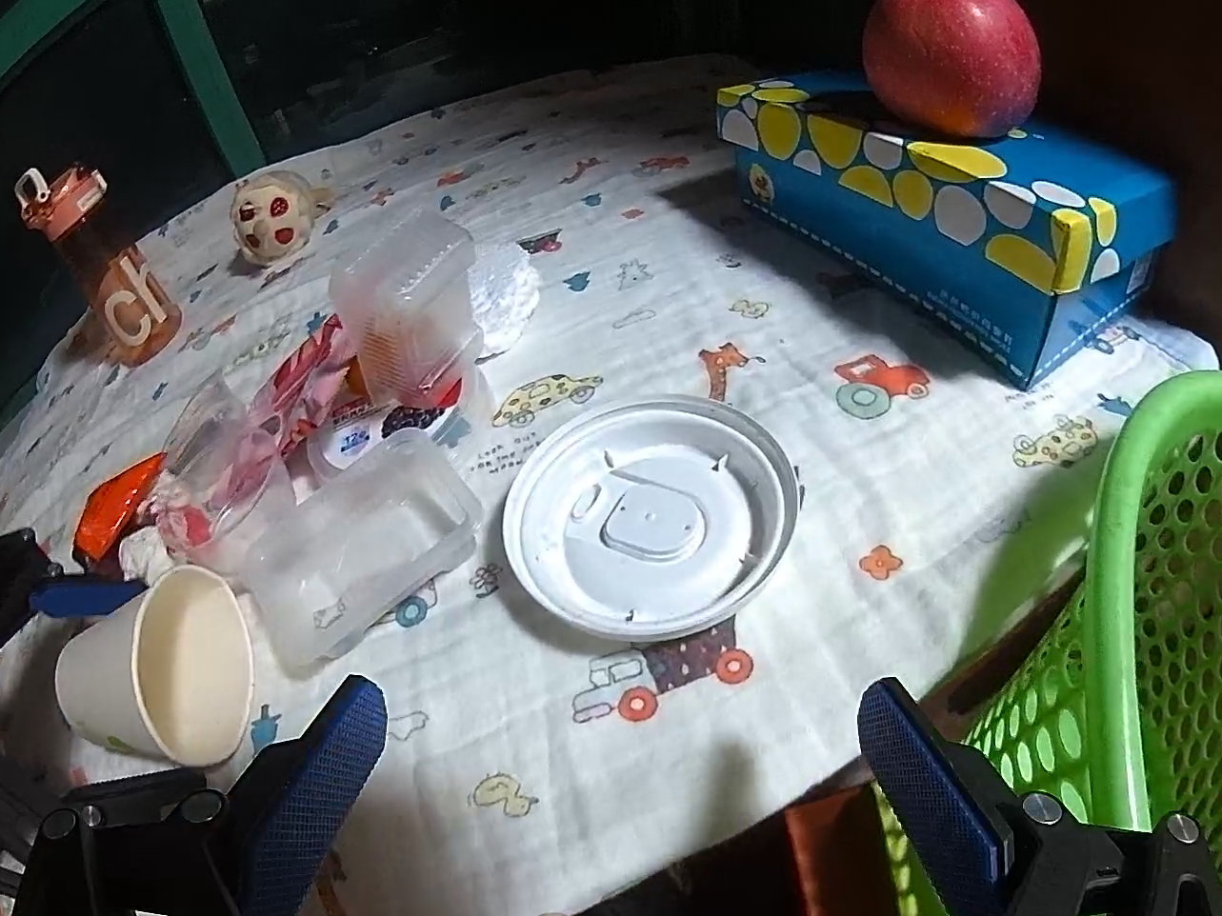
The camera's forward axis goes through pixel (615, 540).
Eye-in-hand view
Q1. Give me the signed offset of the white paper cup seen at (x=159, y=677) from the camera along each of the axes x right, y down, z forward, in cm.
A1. (-17.1, 6.0, 16.2)

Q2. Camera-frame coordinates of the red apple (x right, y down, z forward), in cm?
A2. (12.4, -17.9, 15.7)

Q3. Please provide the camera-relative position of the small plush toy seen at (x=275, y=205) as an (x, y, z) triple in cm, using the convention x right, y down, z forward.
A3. (-30.6, -27.5, 39.9)

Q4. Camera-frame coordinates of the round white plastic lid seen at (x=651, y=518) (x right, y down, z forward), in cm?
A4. (1.1, 0.1, 20.6)

